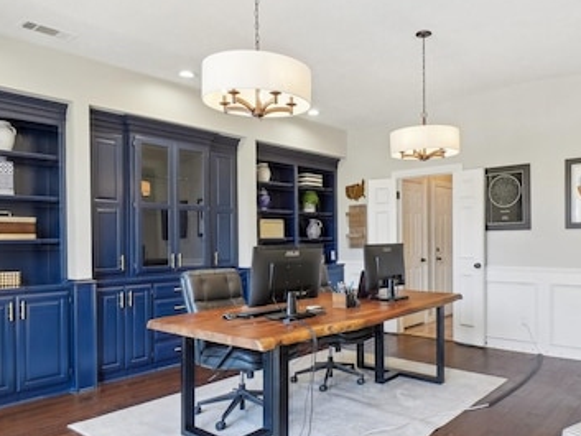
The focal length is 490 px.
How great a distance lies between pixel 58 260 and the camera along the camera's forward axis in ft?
14.7

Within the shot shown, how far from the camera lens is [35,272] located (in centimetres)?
453

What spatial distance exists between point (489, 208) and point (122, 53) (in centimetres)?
393

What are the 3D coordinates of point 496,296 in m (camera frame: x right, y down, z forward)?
(2.31, 0.89, 5.24)

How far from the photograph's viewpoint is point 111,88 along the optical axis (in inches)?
181

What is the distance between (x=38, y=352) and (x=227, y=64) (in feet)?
9.43

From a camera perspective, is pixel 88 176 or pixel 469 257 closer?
pixel 88 176

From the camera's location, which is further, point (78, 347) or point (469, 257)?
point (469, 257)

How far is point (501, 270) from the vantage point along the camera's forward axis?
5199mm

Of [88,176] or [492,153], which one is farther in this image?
[492,153]

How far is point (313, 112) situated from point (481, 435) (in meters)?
4.16

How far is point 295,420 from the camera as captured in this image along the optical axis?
10.8ft

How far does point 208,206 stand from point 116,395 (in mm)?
2068

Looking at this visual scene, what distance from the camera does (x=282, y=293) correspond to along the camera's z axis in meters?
3.07

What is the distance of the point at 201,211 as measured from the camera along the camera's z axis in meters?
5.26

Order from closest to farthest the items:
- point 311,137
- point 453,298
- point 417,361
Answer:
point 453,298 → point 417,361 → point 311,137

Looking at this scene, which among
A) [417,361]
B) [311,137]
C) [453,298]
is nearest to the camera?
[453,298]

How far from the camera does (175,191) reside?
16.6ft

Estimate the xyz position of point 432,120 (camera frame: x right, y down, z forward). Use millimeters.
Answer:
(1735, -1170, 5897)

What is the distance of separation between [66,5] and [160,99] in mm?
1443

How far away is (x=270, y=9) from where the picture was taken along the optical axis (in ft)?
11.3

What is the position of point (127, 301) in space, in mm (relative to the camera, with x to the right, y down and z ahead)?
(-1456, 776, 4631)

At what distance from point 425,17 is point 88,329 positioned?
3.62m
